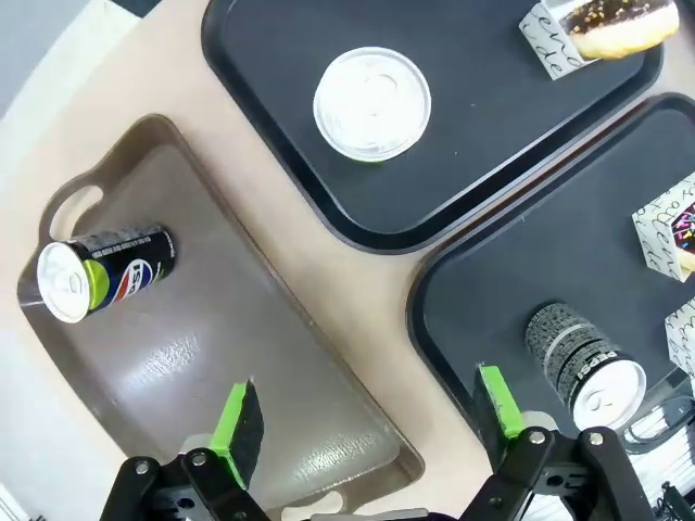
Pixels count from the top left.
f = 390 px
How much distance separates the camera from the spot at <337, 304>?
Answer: Around 31.2 cm
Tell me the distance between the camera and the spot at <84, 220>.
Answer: Around 31.5 cm
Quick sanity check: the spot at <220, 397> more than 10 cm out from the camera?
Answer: Yes
